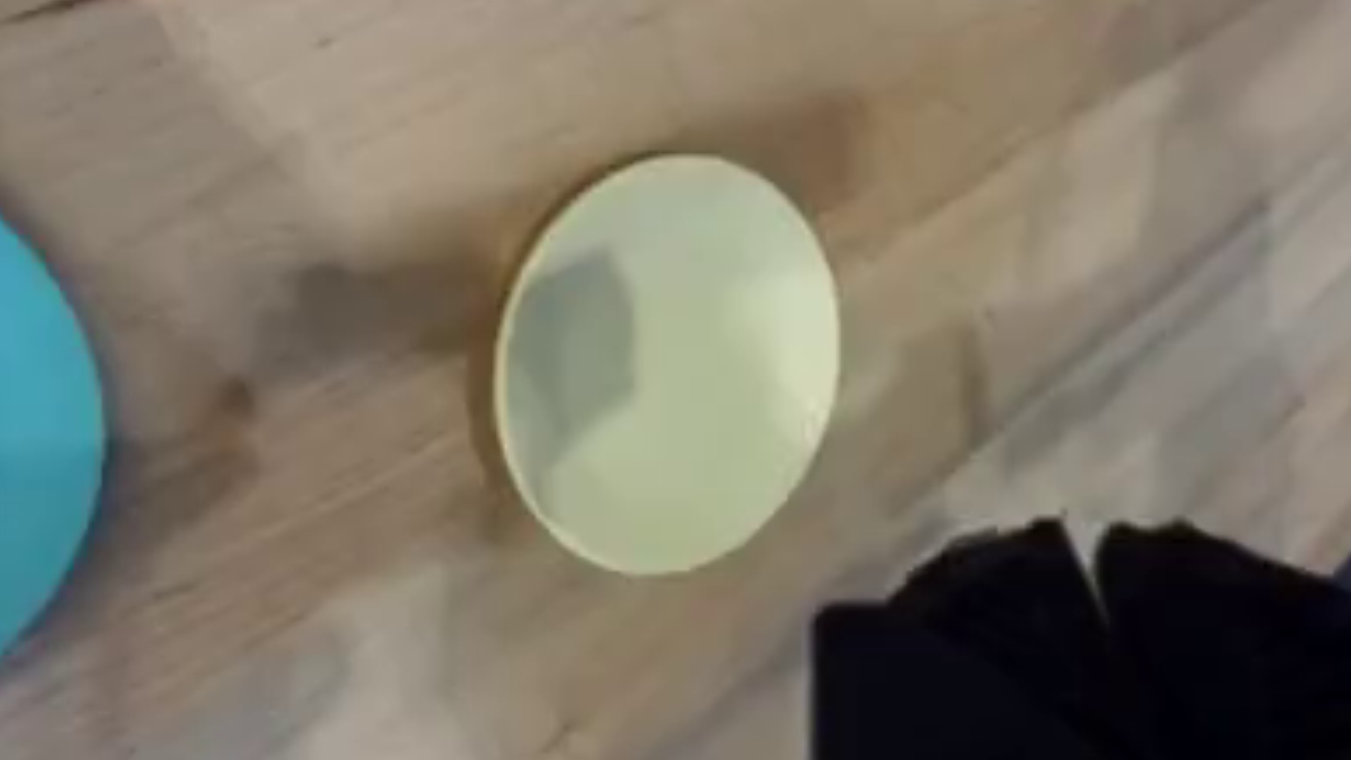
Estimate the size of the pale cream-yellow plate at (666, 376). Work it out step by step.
Actual size: about 11.4 cm
Edge pixels: (666, 159), (666, 572)
Size in pixels = 572 - 159 = 413 px
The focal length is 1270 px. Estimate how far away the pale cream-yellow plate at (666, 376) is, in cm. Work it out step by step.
Distance = focal length * actual size / size in pixels = 1270 * 11.4 / 413 = 35.1 cm
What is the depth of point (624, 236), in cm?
33.3
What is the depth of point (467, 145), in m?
0.300
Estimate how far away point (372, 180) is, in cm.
28.7
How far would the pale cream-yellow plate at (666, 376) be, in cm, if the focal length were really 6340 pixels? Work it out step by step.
Distance = focal length * actual size / size in pixels = 6340 * 11.4 / 413 = 175.0 cm
